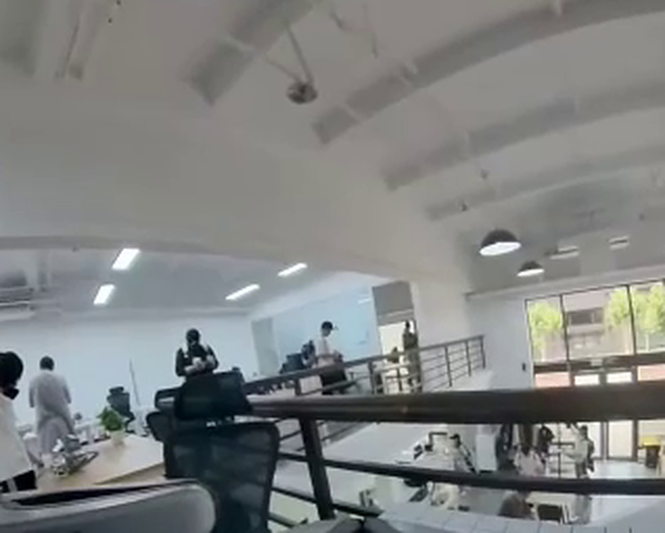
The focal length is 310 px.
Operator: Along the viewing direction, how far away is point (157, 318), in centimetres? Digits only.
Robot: 616
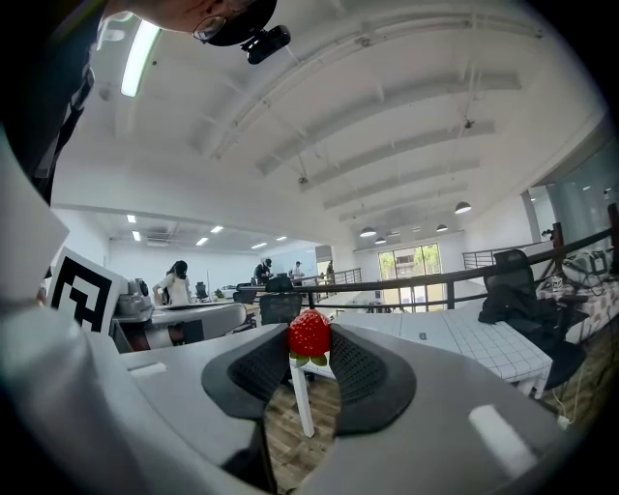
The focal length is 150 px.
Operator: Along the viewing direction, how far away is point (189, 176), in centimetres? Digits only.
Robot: 186
